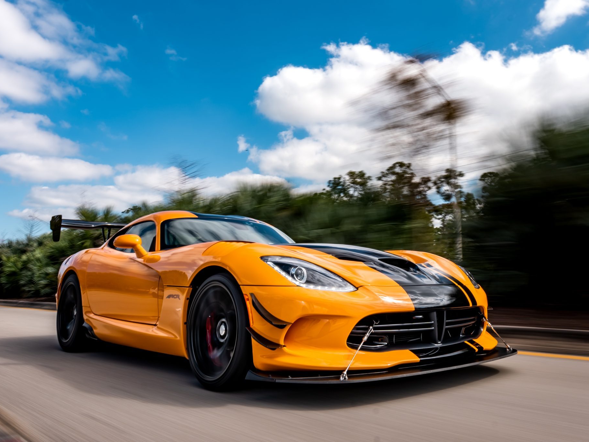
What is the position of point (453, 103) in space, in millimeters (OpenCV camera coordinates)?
(2619, -1925, 9284)

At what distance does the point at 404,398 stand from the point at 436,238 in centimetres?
532

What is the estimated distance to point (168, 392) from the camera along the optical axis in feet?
12.4

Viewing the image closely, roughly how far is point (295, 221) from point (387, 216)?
2011mm

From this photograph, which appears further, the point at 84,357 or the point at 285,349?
the point at 84,357

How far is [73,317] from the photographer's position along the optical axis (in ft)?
19.3

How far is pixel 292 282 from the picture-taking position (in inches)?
135

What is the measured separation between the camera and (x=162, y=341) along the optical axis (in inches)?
165

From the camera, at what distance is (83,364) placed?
5018mm

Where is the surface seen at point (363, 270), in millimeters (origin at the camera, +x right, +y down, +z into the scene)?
(449, 319, 3692)

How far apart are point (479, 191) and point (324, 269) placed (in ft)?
15.3

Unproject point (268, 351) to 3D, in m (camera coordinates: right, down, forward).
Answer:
(-0.15, 0.77, 3.34)

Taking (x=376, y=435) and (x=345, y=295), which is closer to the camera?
(x=376, y=435)

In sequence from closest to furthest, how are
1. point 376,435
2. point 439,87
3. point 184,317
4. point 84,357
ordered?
1. point 376,435
2. point 184,317
3. point 84,357
4. point 439,87

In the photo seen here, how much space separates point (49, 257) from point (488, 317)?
1413 cm

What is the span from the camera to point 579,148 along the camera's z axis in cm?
646

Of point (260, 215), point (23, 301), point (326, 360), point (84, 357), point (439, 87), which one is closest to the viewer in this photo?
point (326, 360)

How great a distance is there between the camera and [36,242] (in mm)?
20868

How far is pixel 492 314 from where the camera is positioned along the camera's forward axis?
6.79 meters

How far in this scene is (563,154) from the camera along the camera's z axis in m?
6.59

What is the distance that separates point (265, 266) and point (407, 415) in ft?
3.99

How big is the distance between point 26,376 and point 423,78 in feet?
25.2
